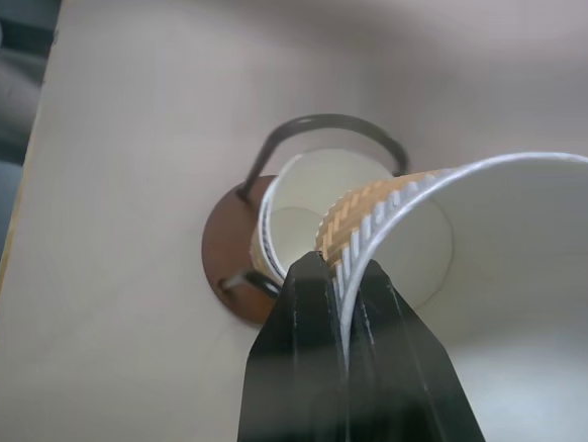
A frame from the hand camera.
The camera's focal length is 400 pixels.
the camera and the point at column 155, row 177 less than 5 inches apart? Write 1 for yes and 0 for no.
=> 0
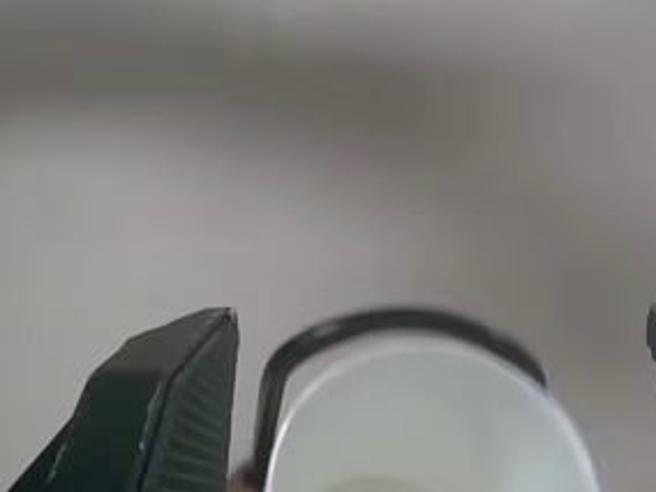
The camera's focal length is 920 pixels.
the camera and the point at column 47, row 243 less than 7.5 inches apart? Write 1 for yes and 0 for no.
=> 0
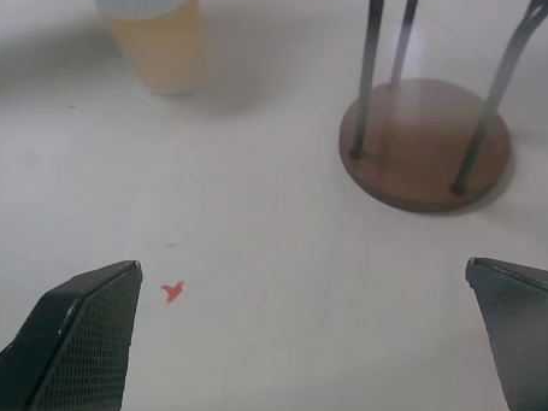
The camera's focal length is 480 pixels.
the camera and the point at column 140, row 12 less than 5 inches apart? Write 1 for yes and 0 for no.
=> 0
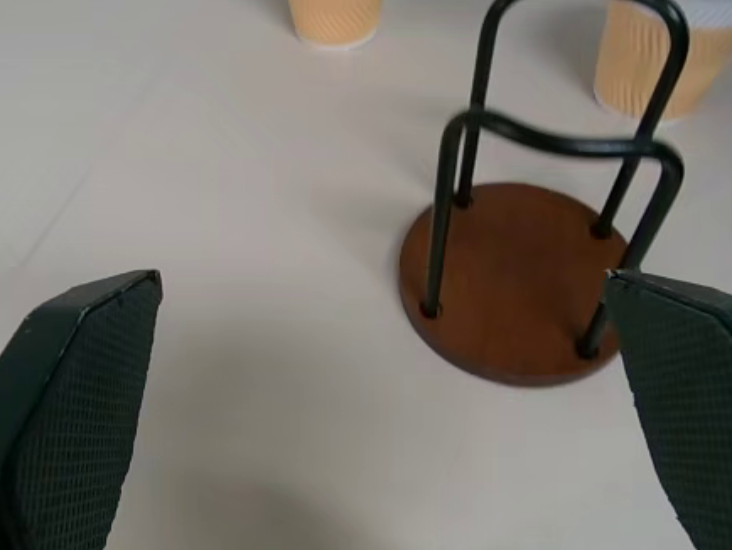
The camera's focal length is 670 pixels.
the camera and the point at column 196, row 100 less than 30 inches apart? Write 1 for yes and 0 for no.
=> 1
